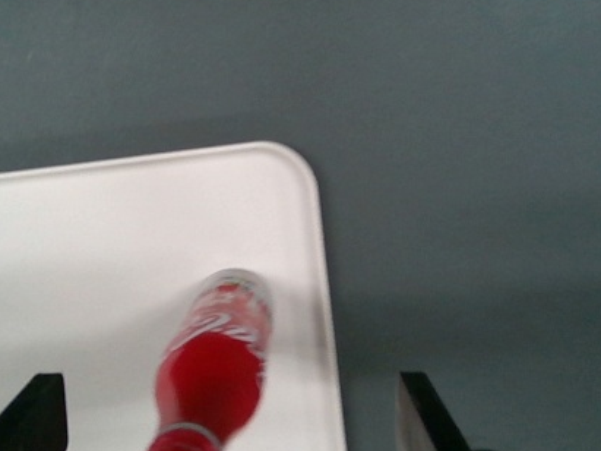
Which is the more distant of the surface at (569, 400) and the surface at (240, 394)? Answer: the surface at (569, 400)
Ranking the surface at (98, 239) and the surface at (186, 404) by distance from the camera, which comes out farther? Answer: the surface at (98, 239)
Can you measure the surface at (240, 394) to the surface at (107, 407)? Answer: 18.3 centimetres
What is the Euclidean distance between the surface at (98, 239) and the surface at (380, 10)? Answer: 23.2 centimetres
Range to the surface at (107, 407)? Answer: 38.6 centimetres
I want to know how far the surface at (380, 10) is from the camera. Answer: 34.4 centimetres
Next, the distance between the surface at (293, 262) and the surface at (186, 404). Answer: 15.4 centimetres
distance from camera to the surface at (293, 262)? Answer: 37.0 centimetres
